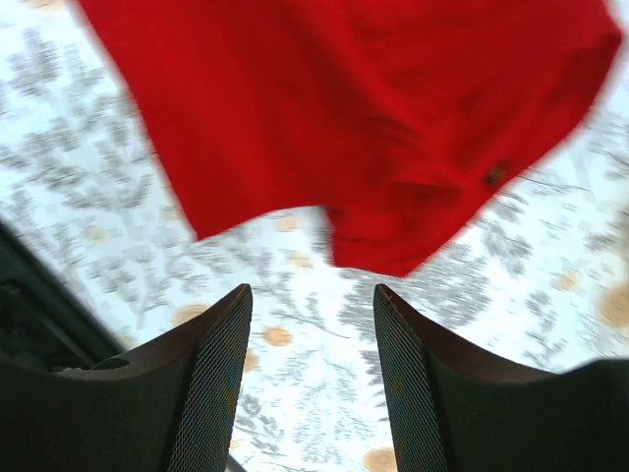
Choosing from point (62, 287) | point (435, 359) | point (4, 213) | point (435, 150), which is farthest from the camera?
point (62, 287)

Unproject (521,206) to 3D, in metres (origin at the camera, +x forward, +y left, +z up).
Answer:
(0.235, -0.127, 0.021)

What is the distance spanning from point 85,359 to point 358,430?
0.754 ft

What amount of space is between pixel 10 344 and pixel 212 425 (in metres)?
0.286

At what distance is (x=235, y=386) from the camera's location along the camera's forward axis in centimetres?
11.6

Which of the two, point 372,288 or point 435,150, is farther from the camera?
point 372,288

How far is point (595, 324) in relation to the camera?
278mm

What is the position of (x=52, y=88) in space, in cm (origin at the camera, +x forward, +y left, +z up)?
(20.6, 14.2, 8.2)

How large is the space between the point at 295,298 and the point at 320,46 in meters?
0.160

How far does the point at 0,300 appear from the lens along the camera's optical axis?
0.887 feet

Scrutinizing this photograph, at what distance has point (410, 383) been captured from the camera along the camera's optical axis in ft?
0.289

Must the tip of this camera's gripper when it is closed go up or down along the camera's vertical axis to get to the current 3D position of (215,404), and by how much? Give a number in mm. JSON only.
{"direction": "down", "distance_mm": 21}

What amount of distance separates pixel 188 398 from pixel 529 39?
0.211 metres

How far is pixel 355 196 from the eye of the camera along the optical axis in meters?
0.208

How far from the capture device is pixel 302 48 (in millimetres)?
184

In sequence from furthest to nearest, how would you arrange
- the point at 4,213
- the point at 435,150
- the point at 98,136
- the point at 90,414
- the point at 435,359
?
the point at 4,213, the point at 98,136, the point at 435,150, the point at 435,359, the point at 90,414

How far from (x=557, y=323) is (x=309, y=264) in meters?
0.187

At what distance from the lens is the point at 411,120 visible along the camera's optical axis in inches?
7.32

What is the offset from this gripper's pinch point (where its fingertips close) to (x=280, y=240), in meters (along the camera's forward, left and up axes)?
(0.099, 0.021, 0.019)

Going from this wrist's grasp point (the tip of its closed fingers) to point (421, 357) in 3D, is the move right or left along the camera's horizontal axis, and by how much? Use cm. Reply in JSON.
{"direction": "right", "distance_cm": 2.3}

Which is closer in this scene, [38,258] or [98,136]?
[98,136]

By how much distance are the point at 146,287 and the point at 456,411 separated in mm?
249

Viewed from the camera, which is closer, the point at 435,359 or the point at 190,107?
the point at 435,359

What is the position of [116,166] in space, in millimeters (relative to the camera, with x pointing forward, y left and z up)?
(226, 117, 43)

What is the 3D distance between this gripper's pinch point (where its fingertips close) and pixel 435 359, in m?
0.078

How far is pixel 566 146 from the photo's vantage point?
218 mm

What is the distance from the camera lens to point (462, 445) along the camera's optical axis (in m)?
0.061
